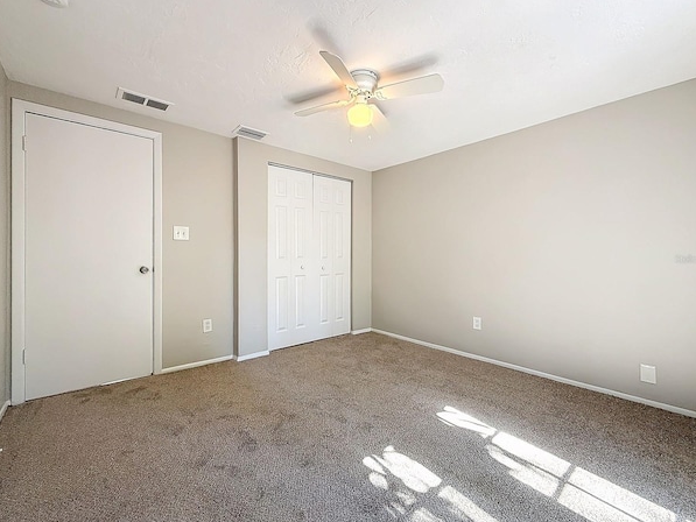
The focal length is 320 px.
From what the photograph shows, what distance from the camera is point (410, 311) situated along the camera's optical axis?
4.04 m

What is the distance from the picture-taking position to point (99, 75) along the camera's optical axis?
7.01 ft

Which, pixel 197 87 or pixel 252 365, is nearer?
pixel 197 87

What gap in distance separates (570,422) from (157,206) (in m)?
3.55

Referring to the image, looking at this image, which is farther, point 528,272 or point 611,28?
point 528,272

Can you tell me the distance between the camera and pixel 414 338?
4010 mm

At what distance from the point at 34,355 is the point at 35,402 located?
0.33 meters

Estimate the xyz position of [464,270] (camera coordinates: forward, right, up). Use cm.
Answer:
(348, 125, -10)

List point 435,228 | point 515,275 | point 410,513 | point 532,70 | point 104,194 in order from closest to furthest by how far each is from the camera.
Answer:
point 410,513 → point 532,70 → point 104,194 → point 515,275 → point 435,228

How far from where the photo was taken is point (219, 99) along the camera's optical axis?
246 centimetres

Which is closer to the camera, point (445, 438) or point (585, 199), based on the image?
point (445, 438)

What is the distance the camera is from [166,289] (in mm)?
2927

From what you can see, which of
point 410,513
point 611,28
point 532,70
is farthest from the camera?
point 532,70

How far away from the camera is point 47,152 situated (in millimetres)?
2365

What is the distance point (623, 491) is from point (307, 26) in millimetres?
2711

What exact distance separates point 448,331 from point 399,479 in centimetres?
227

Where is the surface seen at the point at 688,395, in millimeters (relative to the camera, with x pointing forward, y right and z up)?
(2201, 2297, -908)

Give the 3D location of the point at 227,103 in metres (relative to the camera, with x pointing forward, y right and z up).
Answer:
(2.51, -0.94, 1.24)

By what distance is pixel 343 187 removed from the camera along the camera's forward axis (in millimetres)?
4285

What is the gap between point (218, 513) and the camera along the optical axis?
134 centimetres

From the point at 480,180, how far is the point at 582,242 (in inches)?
43.3

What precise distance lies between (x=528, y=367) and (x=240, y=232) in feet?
10.1

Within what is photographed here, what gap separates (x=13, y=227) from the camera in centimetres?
223
